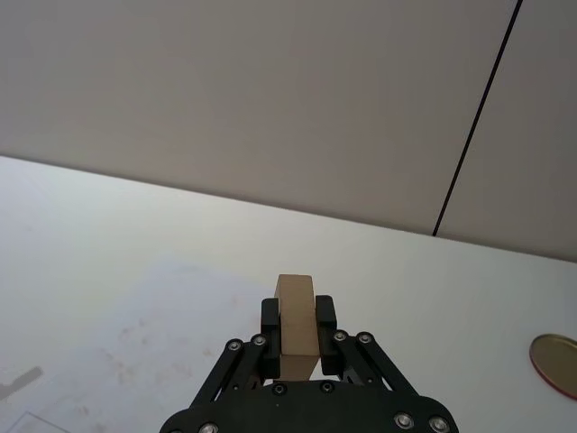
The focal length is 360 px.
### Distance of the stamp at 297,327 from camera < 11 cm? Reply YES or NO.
NO

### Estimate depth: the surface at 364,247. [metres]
0.452

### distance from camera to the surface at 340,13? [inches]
14.0

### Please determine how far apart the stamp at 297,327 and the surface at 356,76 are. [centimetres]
31.2

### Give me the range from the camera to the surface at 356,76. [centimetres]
38.7

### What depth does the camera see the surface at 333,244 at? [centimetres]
45.5

